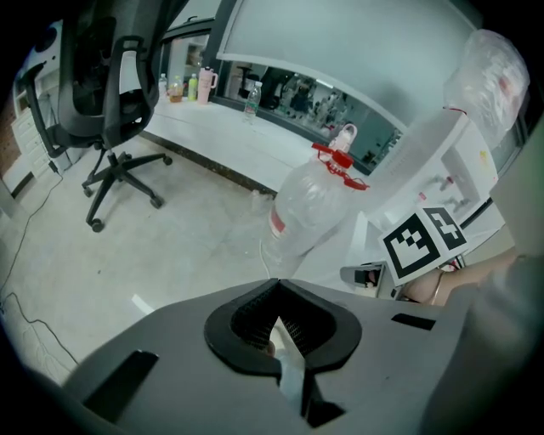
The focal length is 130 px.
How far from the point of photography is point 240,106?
747 mm

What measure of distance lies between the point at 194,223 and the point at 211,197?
0.198m

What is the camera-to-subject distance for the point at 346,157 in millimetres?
315

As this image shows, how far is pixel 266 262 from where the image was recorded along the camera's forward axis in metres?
0.589

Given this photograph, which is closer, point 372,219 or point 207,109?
point 372,219

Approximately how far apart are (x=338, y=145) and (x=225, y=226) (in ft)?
2.306

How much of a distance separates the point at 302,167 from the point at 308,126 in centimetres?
75.9

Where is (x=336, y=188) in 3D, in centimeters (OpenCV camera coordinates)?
(16.6, -7.8, 32.7)

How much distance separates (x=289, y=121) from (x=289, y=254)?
0.818 metres

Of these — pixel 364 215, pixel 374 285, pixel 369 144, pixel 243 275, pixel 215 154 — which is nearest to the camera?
pixel 374 285

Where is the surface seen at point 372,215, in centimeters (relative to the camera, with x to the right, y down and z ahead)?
(31.9, -0.4, 36.2)

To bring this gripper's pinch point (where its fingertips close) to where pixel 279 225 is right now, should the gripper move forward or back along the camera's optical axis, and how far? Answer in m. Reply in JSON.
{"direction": "forward", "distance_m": 0.359}

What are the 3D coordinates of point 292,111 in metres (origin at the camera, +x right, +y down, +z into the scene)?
(0.135, -0.813, 0.827)

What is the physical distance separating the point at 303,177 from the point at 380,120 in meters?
1.021

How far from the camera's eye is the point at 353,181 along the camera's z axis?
11.05 inches

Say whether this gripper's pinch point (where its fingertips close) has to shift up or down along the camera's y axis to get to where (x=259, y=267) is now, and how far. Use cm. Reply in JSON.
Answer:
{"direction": "down", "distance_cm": 17.9}

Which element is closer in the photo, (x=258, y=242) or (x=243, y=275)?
(x=243, y=275)

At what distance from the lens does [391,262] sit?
11.6 centimetres

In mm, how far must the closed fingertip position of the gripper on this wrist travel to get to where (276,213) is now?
363

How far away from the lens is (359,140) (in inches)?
33.65

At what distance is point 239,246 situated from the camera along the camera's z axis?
1.939 ft

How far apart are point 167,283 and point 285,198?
562 mm

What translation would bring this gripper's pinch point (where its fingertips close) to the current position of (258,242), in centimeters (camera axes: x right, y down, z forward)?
(-9.1, 7.9, 52.9)

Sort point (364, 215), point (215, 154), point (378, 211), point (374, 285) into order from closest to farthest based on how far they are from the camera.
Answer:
point (374, 285)
point (378, 211)
point (364, 215)
point (215, 154)

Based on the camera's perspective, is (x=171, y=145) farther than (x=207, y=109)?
Yes

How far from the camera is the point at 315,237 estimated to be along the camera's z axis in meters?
0.454

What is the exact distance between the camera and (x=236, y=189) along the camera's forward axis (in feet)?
2.662
